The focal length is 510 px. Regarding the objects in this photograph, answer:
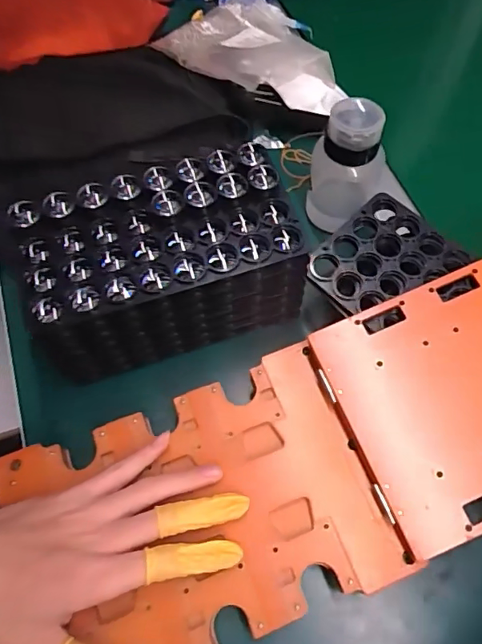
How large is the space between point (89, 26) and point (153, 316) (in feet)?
1.486

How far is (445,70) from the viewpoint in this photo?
0.822 metres

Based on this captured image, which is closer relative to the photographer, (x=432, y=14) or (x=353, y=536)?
(x=353, y=536)

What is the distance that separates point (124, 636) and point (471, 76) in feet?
2.935

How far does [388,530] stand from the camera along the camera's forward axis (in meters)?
0.330

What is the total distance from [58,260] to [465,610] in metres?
0.359

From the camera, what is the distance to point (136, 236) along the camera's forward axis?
0.357m

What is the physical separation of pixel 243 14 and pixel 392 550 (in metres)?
0.582

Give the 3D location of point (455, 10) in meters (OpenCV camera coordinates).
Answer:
(0.327, -0.473, 0.746)

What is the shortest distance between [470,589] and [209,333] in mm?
259

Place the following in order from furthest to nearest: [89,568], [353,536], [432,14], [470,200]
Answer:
[470,200] → [432,14] → [353,536] → [89,568]

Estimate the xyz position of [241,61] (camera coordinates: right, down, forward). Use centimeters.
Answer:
(0.0, -27.8, 53.4)

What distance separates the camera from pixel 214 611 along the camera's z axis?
1.042 ft

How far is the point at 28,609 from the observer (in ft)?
0.953

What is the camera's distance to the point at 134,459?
1.127 feet

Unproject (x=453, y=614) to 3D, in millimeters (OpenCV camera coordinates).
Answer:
(141, 193, 338)

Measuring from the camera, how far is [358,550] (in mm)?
327

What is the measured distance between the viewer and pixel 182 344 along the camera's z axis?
41.8 cm

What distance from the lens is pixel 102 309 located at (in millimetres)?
334

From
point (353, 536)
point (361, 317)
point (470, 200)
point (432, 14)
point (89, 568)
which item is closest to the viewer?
point (89, 568)

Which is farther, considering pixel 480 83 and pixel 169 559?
pixel 480 83

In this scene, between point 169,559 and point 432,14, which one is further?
point 432,14

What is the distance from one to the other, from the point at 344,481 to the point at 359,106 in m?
0.282
